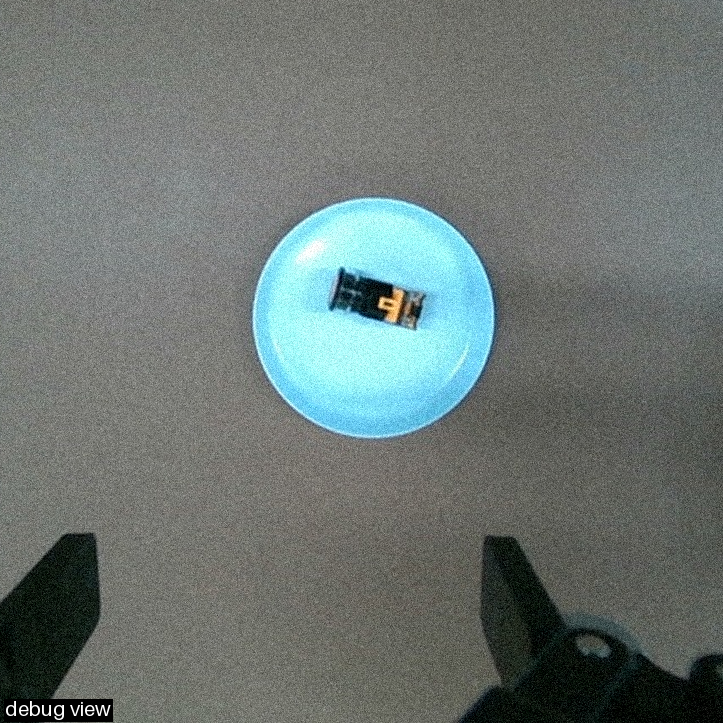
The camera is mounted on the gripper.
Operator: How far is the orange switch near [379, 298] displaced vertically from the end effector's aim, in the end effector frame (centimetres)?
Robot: 5.4 up
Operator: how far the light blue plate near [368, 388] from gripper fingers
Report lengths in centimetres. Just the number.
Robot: 36.5
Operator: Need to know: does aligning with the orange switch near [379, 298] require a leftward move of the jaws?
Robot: nope
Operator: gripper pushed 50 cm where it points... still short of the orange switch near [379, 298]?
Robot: nope
